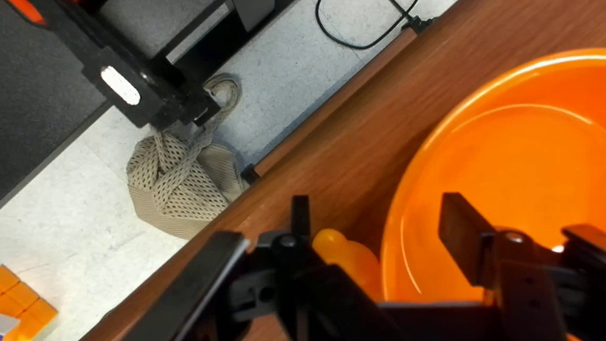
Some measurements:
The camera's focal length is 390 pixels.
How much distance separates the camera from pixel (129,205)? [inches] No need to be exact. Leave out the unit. 35
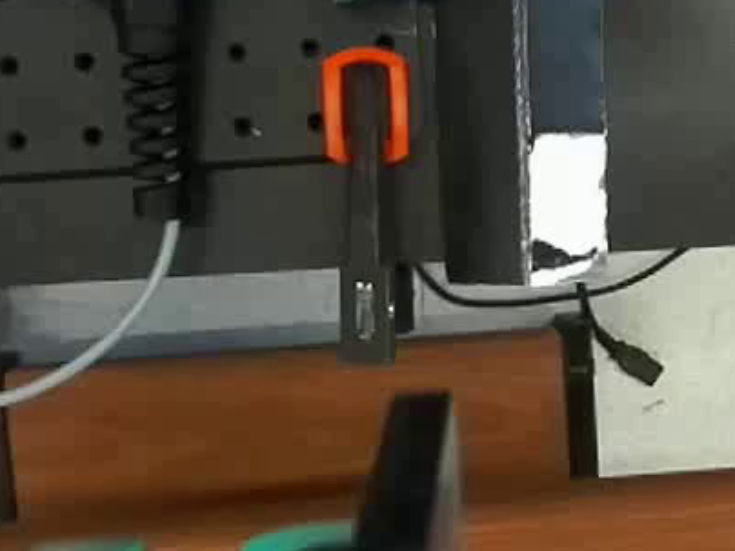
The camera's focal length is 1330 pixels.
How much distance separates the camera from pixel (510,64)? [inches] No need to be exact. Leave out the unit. 18
